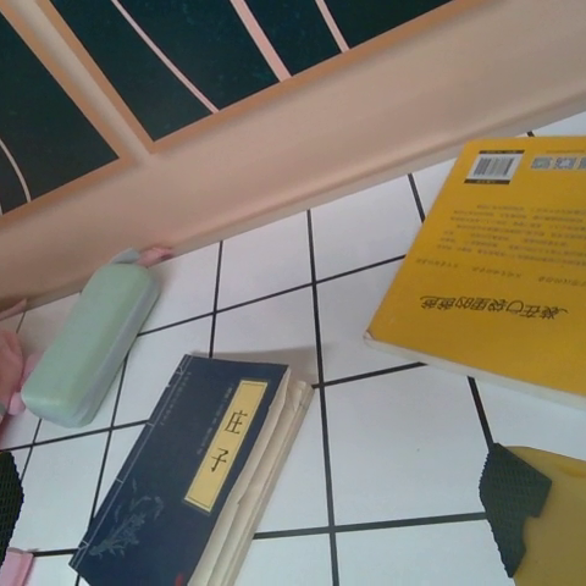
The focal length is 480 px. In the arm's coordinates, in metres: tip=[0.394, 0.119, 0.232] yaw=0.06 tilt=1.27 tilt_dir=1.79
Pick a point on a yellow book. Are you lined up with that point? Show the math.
Yellow book: pixel (514, 263)
Spot straight below the gripper: below the image
Error right in the image ~ 0.103 m
Error up in the image ~ 0.203 m
Image right, in the arm's axes = (cos(yaw), sin(yaw)) = (cos(0.06), sin(0.06)) = (0.998, 0.060)
Image up, in the arm's axes = (-sin(yaw), cos(yaw)) = (-0.060, 0.998)
Move = error right * image right + error up * image up = 0.103 * (0.998, 0.060) + 0.203 * (-0.060, 0.998) = (0.091, 0.209) m
Goal = tip + move = (0.394, 0.119) + (0.091, 0.209) = (0.485, 0.328) m
Length of the move = sqrt(0.091**2 + 0.209**2) = 0.228 m
Lined up (within 0.02 m)? 0.228 >= 0.02, so no
